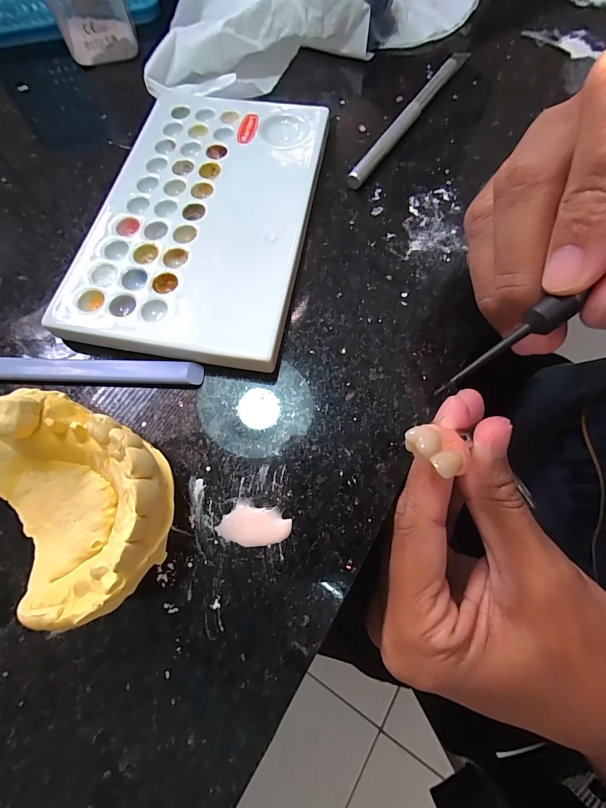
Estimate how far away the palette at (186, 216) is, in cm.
16.5
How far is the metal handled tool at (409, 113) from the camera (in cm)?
19.2
